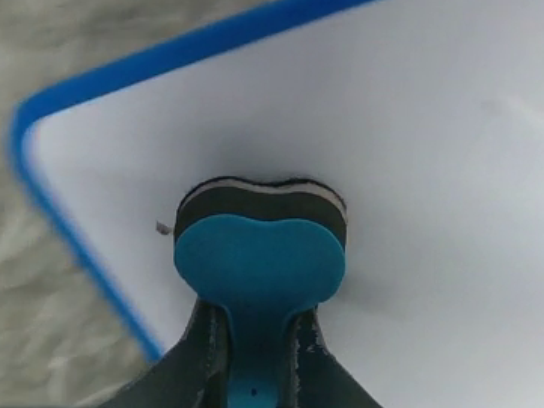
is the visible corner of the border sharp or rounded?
The corner of the border is rounded.

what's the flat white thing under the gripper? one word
Whiteboard

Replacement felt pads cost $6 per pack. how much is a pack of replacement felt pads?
$6 per pack

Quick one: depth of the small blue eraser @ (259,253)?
About 11.9 cm.

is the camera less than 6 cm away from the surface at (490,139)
No

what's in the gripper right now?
a blue eraser with dark felt

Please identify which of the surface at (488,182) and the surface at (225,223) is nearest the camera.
The surface at (225,223) is closer to the camera.

